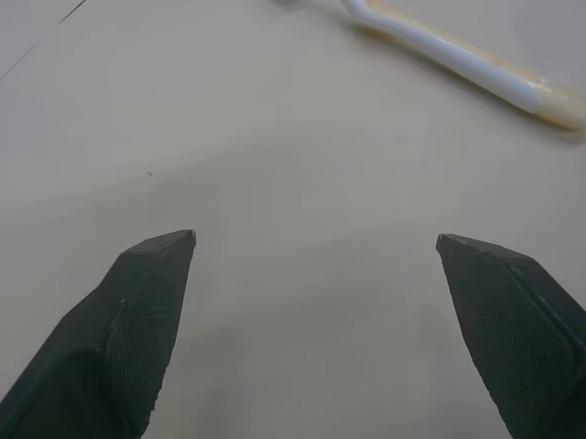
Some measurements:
Is the spot at pixel (511, 287) nearer the camera than the spot at pixel (283, 16) is? Yes or no?
=> Yes.
Is the spot at pixel (450, 242) nearer the camera than the spot at pixel (480, 101) is? Yes or no?
=> Yes.
Is the spot at pixel (524, 118) nearer the camera than the spot at pixel (478, 257) is? Yes or no?
=> No.
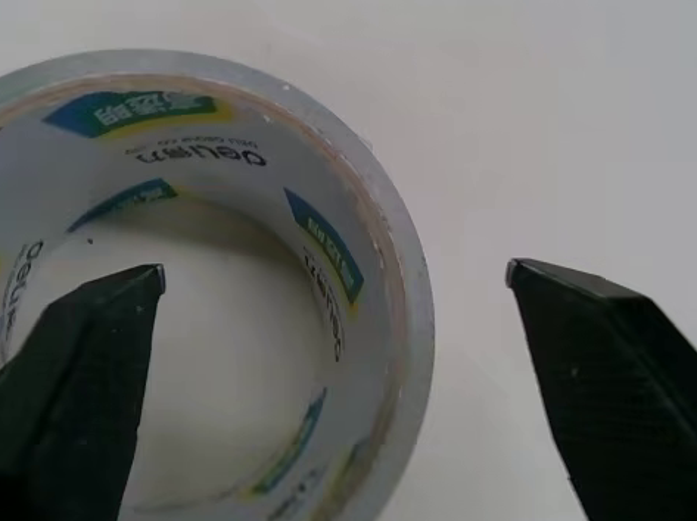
Is the spot at pixel (435, 19) nearer the camera than the spot at pixel (316, 487) is? Yes or no?
=> No.
Is the spot at pixel (74, 361) nearer the camera than the spot at pixel (179, 177) is? Yes or no?
=> Yes.
Is the spot at pixel (647, 386) nearer the camera than the spot at pixel (84, 192) is? Yes or no?
=> Yes.
